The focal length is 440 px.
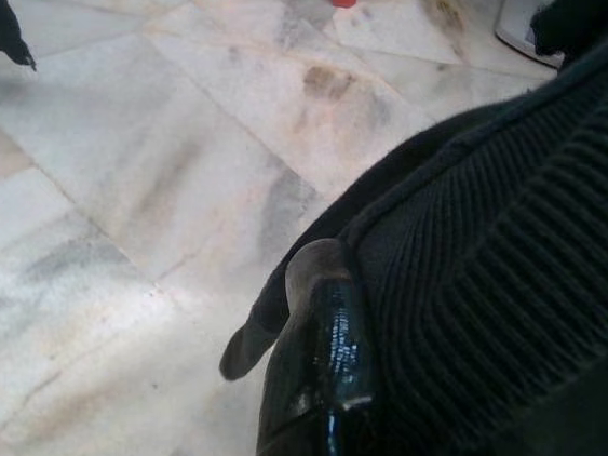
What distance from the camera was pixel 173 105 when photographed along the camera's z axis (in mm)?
825

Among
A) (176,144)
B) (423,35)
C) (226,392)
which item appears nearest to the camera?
(226,392)

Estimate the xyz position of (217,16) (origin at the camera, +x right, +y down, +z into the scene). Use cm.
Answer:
(-18.2, -44.6, 92.5)

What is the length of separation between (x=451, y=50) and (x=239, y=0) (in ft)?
1.617

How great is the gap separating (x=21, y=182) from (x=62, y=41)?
30.9 cm

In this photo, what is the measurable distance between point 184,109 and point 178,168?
0.418ft

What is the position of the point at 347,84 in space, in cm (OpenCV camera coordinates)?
(9.0, -29.8, 90.8)

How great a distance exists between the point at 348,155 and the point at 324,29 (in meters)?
0.320

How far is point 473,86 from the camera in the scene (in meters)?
0.960

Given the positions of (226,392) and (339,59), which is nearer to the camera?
(226,392)

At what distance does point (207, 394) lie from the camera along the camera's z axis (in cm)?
62.8

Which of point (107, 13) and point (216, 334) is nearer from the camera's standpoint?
point (216, 334)

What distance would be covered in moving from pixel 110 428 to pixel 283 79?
67.2 cm

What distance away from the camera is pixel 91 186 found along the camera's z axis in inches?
28.89

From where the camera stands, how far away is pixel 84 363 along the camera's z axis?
62.0 centimetres

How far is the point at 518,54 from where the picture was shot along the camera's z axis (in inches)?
40.43

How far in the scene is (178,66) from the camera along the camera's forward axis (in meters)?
0.861

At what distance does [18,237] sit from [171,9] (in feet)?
1.791

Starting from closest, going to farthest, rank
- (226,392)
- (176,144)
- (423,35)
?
(226,392), (176,144), (423,35)

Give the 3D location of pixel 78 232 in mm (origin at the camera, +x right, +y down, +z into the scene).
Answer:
(-351, 8, 697)

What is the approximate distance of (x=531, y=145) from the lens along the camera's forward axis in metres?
0.069

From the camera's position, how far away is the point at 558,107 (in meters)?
0.070
